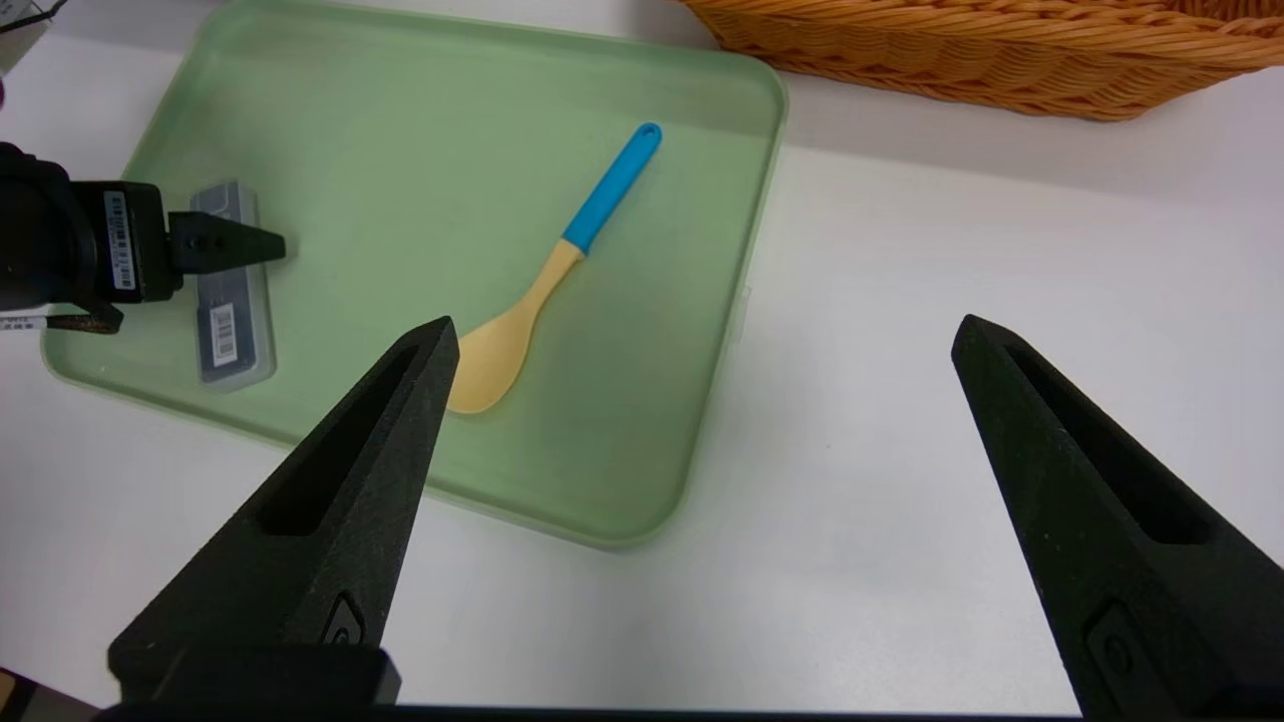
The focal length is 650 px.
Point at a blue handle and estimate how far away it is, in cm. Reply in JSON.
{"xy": [630, 161], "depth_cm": 33.6}
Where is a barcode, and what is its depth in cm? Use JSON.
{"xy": [221, 314], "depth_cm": 35.1}
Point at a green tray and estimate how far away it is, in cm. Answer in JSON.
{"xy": [421, 133], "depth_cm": 38.3}
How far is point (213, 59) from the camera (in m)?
0.43
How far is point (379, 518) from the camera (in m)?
0.09
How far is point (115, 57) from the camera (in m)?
0.44
